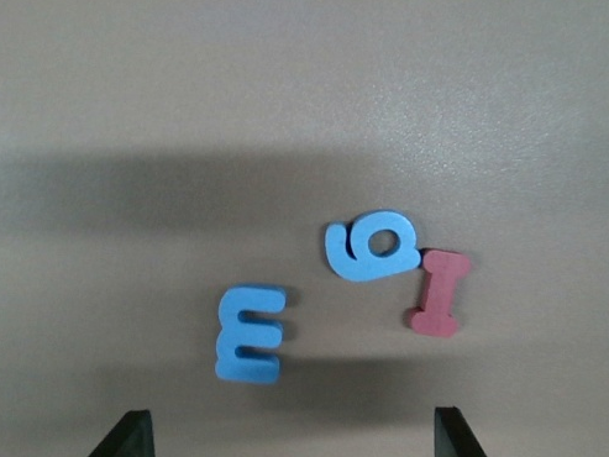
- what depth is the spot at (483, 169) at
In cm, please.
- I'd say 17.7 centimetres.
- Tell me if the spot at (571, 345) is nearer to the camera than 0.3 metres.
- Yep.
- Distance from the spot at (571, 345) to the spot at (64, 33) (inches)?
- Close to 8.8 inches.
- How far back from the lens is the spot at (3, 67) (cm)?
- 17.8 centimetres, roughly.
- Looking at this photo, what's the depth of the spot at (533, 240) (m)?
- Roughly 0.179 metres.
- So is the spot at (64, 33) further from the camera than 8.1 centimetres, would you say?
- Yep.
